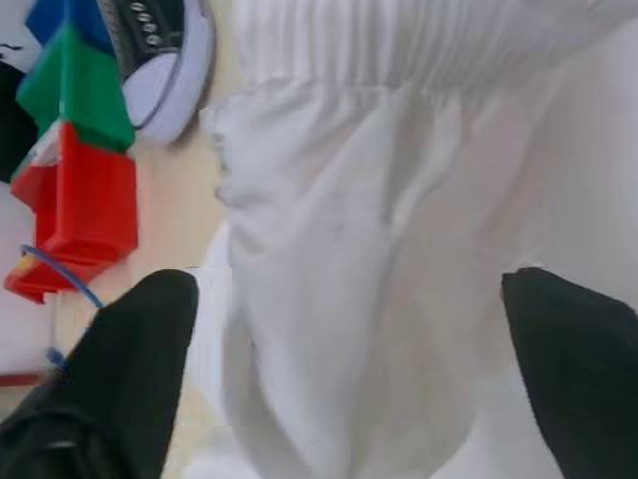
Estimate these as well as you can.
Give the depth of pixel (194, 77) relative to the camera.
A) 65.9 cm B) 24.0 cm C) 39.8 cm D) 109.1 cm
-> C) 39.8 cm
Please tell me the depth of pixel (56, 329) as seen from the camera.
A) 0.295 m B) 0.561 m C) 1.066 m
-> B) 0.561 m
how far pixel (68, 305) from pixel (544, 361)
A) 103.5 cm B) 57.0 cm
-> B) 57.0 cm
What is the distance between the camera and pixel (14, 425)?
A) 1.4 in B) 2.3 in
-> B) 2.3 in
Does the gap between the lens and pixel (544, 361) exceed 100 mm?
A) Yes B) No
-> B) No
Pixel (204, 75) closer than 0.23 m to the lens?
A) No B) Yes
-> A) No
